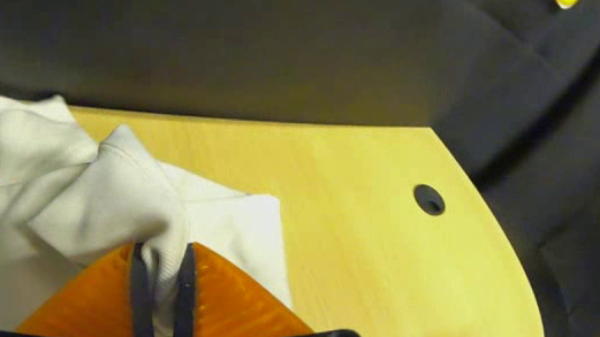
How far back is point 442,156 relative to point 137,56, as seen by the camera?
Answer:
around 30 cm
What distance is there between point 137,56 and point 442,156?
Answer:
around 44 cm
How far is point 395,296 from where the picture was taken?
Answer:
around 31 cm
Give the 3D distance separating point 6,144 and point 369,237.
Answer:
around 32 cm
